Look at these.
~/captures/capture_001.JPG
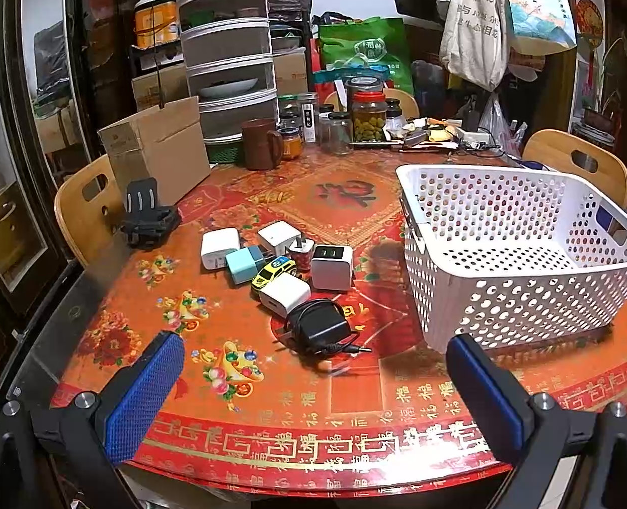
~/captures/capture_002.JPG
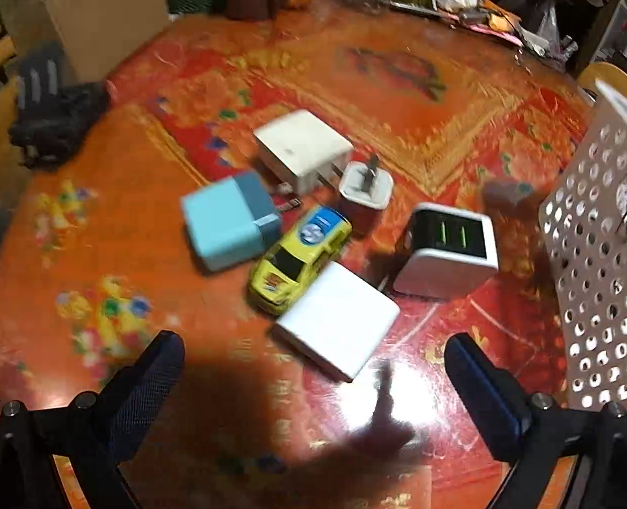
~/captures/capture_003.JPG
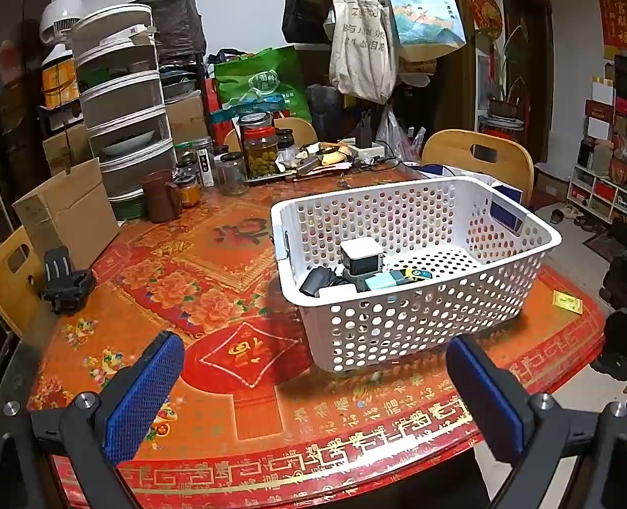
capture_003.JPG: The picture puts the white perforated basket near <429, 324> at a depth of 278 mm.
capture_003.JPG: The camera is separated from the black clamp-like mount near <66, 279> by 423 mm.
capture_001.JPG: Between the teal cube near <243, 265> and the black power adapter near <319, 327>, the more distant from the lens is the teal cube.
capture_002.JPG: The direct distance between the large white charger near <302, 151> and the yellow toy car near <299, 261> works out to 76 mm.
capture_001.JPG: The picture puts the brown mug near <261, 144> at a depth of 678 mm.
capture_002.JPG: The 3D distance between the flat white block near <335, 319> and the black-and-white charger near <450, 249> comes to 61 mm.
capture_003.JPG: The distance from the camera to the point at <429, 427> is 250 mm.
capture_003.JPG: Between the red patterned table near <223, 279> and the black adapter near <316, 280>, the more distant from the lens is the red patterned table.
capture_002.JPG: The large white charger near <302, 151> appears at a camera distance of 184 mm.
